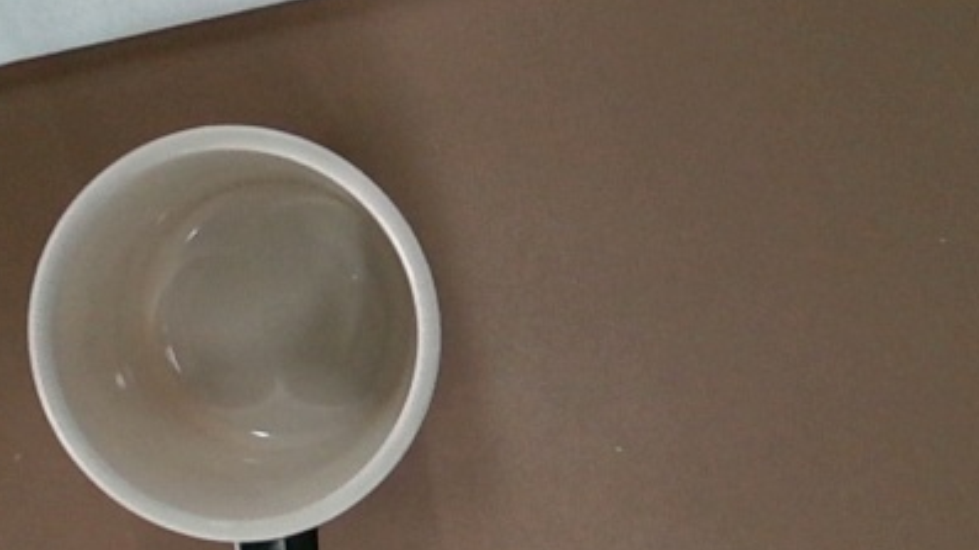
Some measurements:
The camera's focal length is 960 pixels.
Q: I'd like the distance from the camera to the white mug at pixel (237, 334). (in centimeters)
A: I'd estimate 30.3 cm.
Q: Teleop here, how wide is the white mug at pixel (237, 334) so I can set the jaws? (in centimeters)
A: Around 9.7 cm, I'd say.
